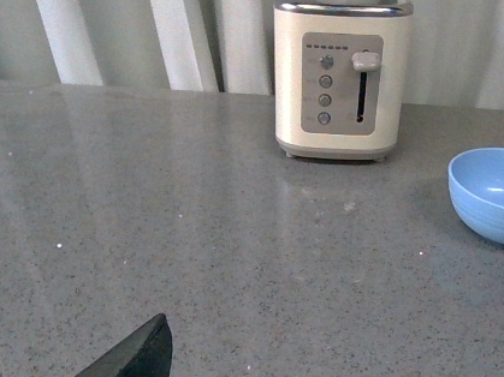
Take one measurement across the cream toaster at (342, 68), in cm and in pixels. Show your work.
Real span ≈ 14.2 cm
Edges: (276, 66), (404, 71)
Apparent span = √((404 − 276)² + (71 − 66)²) = 128 px
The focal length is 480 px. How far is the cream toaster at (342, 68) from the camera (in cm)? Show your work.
Depth = focal length × real span / apparent span = 480 × 14.2 / 128 = 53.2 cm
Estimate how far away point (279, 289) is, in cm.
38.8
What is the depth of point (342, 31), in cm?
49.4
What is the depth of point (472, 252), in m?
0.44
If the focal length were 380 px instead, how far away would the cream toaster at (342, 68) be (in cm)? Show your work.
Depth = focal length × real span / apparent span = 380 × 14.2 / 128 = 42.2 cm
